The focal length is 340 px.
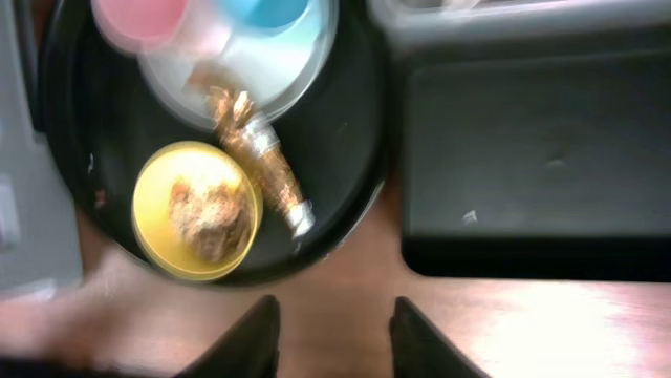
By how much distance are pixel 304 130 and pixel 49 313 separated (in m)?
0.396

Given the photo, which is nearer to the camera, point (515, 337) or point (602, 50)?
point (602, 50)

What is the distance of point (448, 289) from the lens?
32.5 centimetres

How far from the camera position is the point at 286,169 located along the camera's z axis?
13.17 inches

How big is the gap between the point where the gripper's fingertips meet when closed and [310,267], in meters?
0.235

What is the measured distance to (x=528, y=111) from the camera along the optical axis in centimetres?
29.0

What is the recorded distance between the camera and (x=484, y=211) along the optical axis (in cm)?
30.9

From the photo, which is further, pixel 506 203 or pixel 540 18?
pixel 506 203

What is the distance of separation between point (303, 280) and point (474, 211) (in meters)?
0.180

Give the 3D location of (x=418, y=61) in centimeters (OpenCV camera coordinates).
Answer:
(7.4, -10.8, 28.8)

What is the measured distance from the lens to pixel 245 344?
6.5 centimetres

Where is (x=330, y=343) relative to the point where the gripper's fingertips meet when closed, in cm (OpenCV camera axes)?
(-0.1, 12.8, 26.0)

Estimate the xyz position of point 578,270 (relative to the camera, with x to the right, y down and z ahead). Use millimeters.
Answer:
(218, 73, 299)

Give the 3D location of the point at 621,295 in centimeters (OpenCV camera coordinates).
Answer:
(25.5, 9.5, 29.8)

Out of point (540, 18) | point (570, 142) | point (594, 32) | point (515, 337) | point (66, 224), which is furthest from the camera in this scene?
point (66, 224)

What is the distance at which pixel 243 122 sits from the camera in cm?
30.2

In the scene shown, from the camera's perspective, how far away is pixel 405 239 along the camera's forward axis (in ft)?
1.068

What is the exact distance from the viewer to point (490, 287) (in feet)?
1.041

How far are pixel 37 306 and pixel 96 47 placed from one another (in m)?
0.323

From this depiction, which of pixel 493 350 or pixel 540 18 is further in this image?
pixel 493 350

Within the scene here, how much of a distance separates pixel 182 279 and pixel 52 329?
202 mm

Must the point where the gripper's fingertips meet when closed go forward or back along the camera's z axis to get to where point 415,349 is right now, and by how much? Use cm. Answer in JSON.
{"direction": "back", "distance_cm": 2.8}

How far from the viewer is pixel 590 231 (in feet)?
0.962

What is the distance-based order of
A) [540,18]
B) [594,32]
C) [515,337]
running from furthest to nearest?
[515,337], [594,32], [540,18]

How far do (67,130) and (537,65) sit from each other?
1.540 feet

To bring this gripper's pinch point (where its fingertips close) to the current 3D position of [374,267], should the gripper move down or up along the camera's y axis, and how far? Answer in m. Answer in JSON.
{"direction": "down", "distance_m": 0.043}

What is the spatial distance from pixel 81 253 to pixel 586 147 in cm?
53.3
